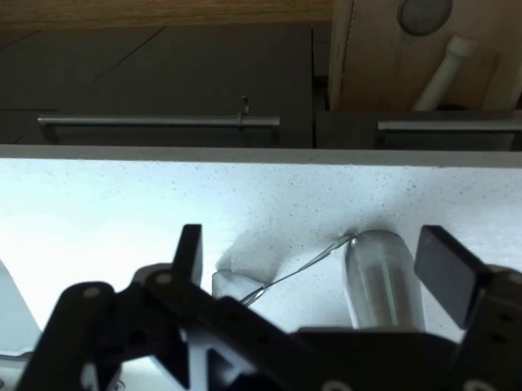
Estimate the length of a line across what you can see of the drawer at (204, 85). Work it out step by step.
Actual size ≈ 40.3 cm
Endpoints: (92, 85), (311, 85)
Size in pixels = 311 - 92 = 219 px
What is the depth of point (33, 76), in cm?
83.3
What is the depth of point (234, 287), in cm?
55.6
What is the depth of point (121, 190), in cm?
50.1
